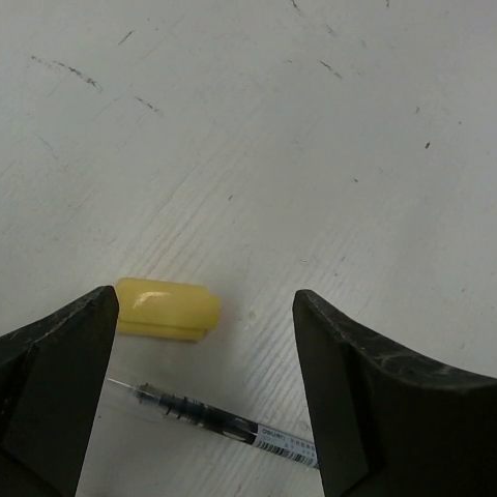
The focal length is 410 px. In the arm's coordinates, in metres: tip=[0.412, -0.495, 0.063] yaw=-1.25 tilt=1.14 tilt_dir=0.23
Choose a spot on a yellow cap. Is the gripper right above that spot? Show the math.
Yellow cap: pixel (165, 310)
Spot straight below the gripper: (195, 305)
Gap right in the picture ≈ -0.014 m
Gap up in the picture ≈ -0.003 m
Picture right, in the arm's axes = (cos(yaw), sin(yaw)) = (cos(-1.25), sin(-1.25)) = (0.315, -0.949)
Picture up, in the arm's axes = (-sin(yaw), cos(yaw)) = (0.949, 0.315)
Move = gap right · picture right + gap up · picture up = -0.014 · (0.315, -0.949) + (-0.003) · (0.949, 0.315) = (-0.007, 0.012) m
New position = tip + move = (0.412, -0.495) + (-0.007, 0.012) = (0.405, -0.483) m
Length of the move = √((-0.007)² + 0.012²) = 0.014 m
Lined up (within 0.02 m)? 0.014 < 0.02, so yes
